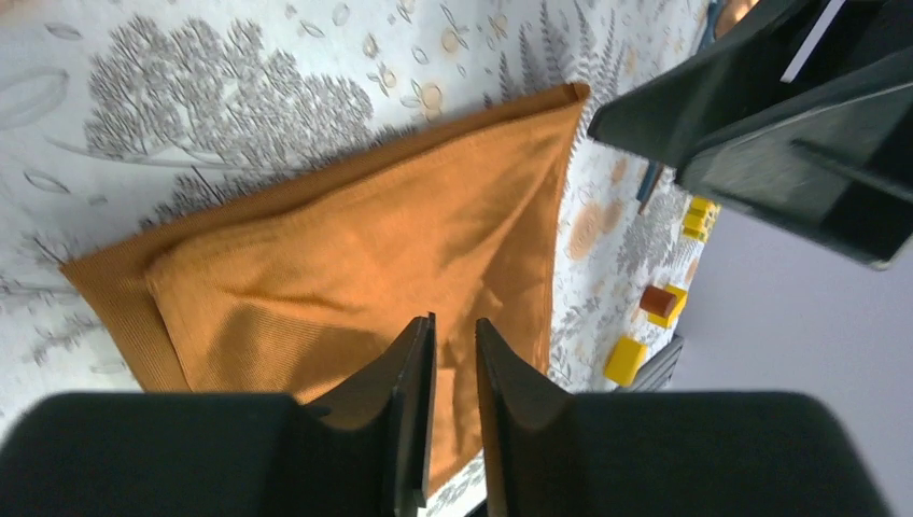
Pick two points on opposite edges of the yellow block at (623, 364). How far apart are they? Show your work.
Physical size ≈ 5.1 cm
Endpoints: (615, 382), (635, 341)
Apparent size = sqrt((635 - 615)^2 + (382 - 341)^2) = 46 px
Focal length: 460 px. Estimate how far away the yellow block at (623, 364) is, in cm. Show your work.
Depth = focal length * physical size / apparent size = 460 * 5.1 / 46 = 51.0 cm
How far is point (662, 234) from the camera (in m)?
0.49
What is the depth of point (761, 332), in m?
0.69
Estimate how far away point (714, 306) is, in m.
0.72
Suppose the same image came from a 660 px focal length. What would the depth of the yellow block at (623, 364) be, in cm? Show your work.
Depth = focal length * physical size / apparent size = 660 * 5.1 / 46 = 73.2 cm
